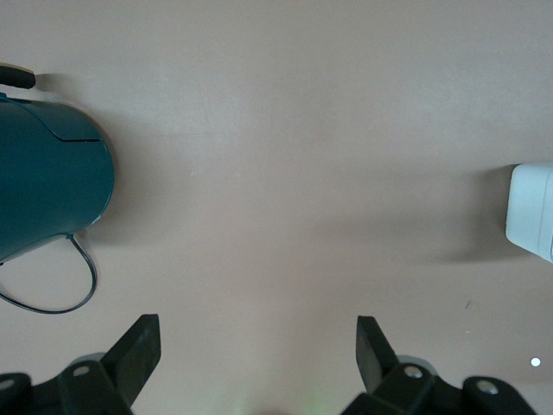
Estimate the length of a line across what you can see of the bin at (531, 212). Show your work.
True size ~ 14.0 cm
Opposite edges: (529, 163), (529, 251)
Size in the image = 251 - 163 = 88 px
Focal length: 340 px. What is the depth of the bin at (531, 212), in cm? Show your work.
Depth = focal length * true size / size in the image = 340 * 14.0 / 88 = 54.1 cm
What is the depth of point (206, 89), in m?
0.560
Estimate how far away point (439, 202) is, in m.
0.593
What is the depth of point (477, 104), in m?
0.557
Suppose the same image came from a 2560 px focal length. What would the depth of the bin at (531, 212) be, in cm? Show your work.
Depth = focal length * true size / size in the image = 2560 * 14.0 / 88 = 407.3 cm
